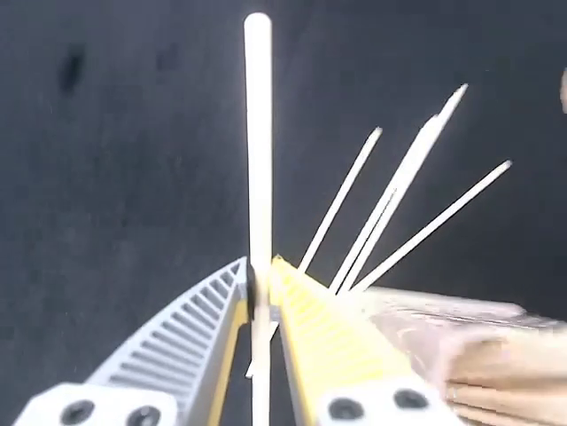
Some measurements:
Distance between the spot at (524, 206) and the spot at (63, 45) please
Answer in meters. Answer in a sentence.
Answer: The estimated distance from the spot at (63, 45) to the spot at (524, 206) is 0.368 meters.
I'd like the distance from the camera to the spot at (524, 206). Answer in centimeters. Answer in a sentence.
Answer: From the lens, the spot at (524, 206) is about 31.4 centimeters away.
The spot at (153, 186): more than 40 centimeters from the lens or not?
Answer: no
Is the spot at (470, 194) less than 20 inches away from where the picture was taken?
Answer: yes
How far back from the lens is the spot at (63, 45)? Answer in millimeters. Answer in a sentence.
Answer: Relative to the camera, the spot at (63, 45) sits at a depth of 296 millimeters.
